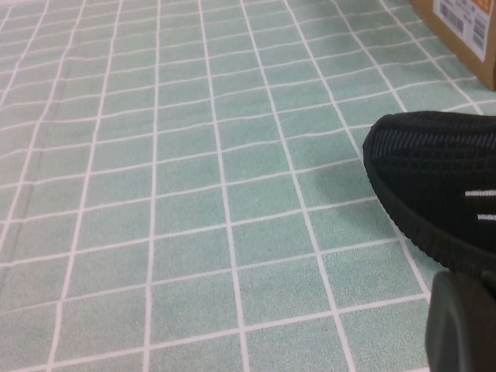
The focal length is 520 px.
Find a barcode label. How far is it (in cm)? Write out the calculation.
Position in the image: (479, 27)
Edges: (478, 46), (480, 19)
Size in the image = √((480 - 478)² + (46 - 19)²) = 27 px
True size ≈ 2.0 cm
Depth = focal length × true size / size in the image = 520 × 2.0 / 27 = 38.5 cm
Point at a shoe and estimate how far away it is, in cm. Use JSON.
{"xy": [460, 180], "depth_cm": 25.9}
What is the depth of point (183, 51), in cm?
50.6
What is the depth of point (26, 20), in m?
0.612
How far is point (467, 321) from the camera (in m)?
0.087
